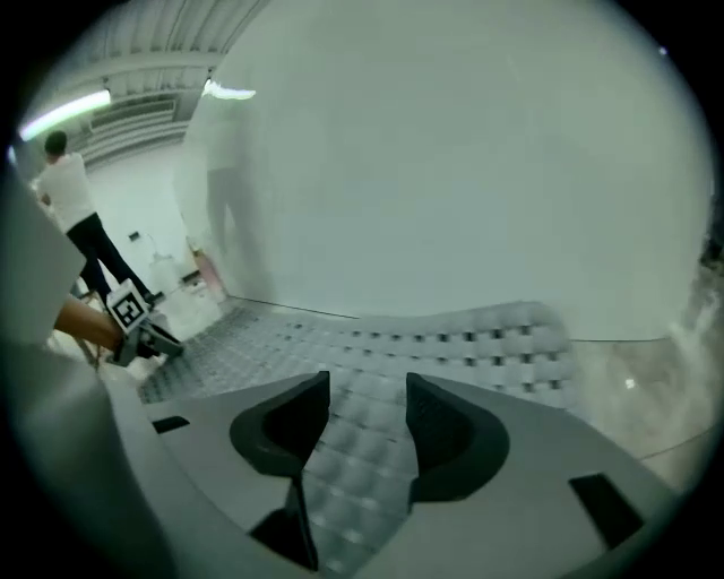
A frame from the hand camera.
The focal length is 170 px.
The distance between the lens and the point at (483, 170) is 10.5 cm.
Comparing the point at (499, 217) with the point at (350, 267), the object at greater depth is the point at (350, 267).
The point at (517, 301) appears at a camera distance of 13.8 cm.
Measured in 3D, the distance from the point at (350, 267) to the point at (499, 217) is 17.0 cm.
Between the point at (276, 304) and the point at (389, 333), the more distant from the lens is the point at (276, 304).
The 3D distance between the point at (276, 304) and the point at (517, 301) comes to 42.9 cm.
In camera coordinates, the point at (394, 197) has a depth of 15.2 cm.
